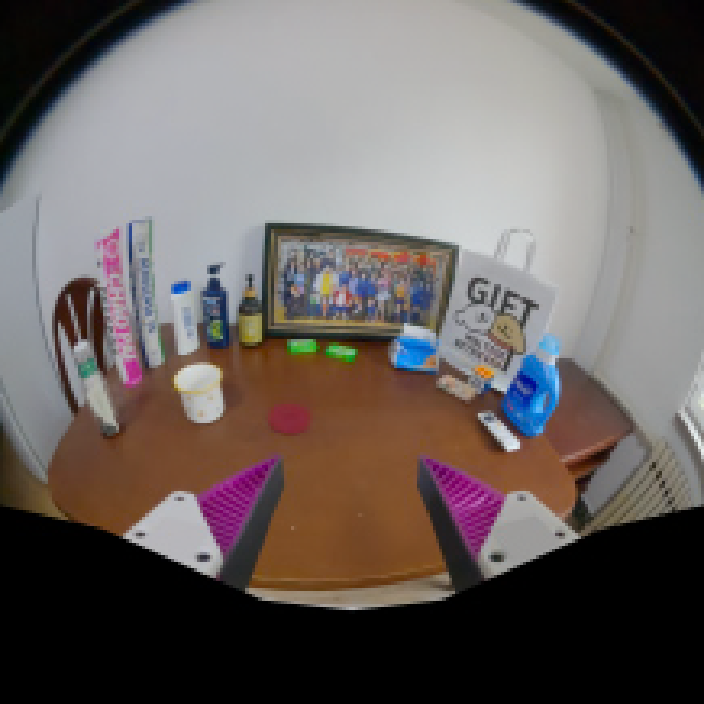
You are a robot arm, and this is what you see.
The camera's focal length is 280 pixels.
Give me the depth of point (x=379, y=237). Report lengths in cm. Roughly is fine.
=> 78 centimeters
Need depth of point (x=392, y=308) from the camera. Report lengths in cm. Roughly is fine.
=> 88 centimeters
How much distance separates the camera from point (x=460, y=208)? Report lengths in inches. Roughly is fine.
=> 32 inches
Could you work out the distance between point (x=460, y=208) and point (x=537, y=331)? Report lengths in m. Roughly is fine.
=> 0.49 meters
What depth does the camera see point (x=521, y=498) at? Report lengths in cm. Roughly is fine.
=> 8 centimeters
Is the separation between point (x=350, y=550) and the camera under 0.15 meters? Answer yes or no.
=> no
